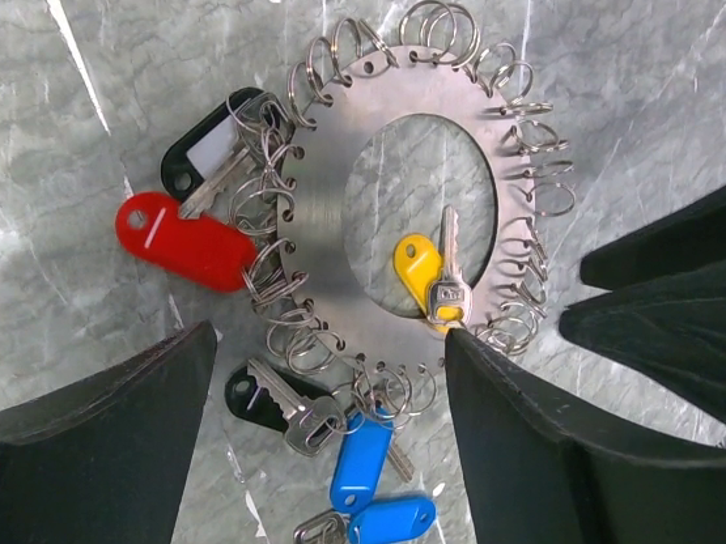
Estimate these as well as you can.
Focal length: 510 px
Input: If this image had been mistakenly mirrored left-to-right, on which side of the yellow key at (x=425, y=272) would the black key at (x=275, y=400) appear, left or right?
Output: right
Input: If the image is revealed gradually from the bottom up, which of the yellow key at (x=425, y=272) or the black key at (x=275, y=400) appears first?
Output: the black key
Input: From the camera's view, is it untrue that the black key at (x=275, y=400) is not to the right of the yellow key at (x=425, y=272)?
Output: no
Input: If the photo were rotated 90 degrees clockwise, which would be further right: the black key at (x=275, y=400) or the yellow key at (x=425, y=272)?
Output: the yellow key
